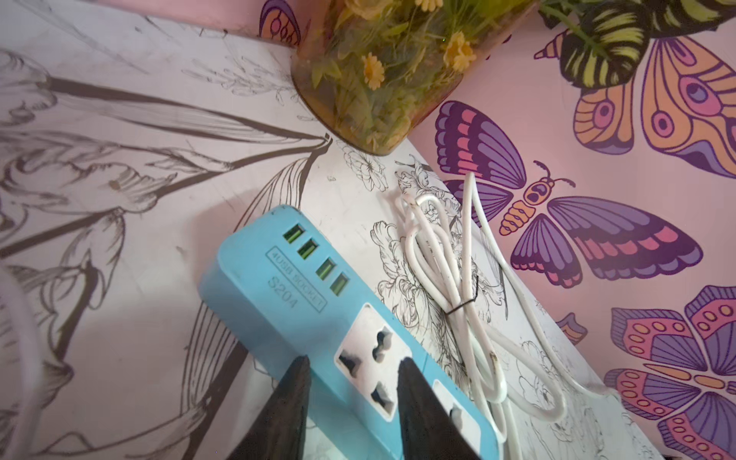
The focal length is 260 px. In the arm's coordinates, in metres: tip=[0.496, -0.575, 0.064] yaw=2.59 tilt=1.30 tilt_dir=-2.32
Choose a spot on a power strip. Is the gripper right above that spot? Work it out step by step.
Power strip: at (278, 286)
Where the gripper would land: (342, 377)
Offset right in the picture ~ -0.032 m
Offset up in the picture ~ 0.026 m
Picture right, in the arm's axes = (cos(yaw), sin(yaw)) = (cos(2.59), sin(2.59)) = (-0.852, 0.524)
Picture up, in the arm's axes = (-sin(yaw), cos(yaw)) = (-0.524, -0.852)
Move = offset right * picture right + offset up * picture up = -0.032 * (-0.852, 0.524) + 0.026 * (-0.524, -0.852) = (0.014, -0.039) m
New position = tip + move = (0.496, -0.575) + (0.014, -0.039) = (0.510, -0.614) m
Length of the move = sqrt(0.014**2 + (-0.039)**2) = 0.041 m
Lined up (within 0.02 m)? 0.041 >= 0.02, so no
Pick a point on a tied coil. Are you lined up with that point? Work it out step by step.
Tied coil: at (449, 278)
Where the gripper would land: (342, 377)
Offset right in the picture ~ 0.105 m
Offset up in the picture ~ 0.085 m
Picture right, in the arm's axes = (cos(yaw), sin(yaw)) = (cos(2.59), sin(2.59)) = (-0.852, 0.524)
Picture up, in the arm's axes = (-sin(yaw), cos(yaw)) = (-0.524, -0.852)
Move = offset right * picture right + offset up * picture up = 0.105 * (-0.852, 0.524) + 0.085 * (-0.524, -0.852) = (-0.134, -0.017) m
New position = tip + move = (0.496, -0.575) + (-0.134, -0.017) = (0.362, -0.592) m
Length of the move = sqrt((-0.134)**2 + (-0.017)**2) = 0.135 m
Lined up (within 0.02 m)? 0.135 >= 0.02, so no
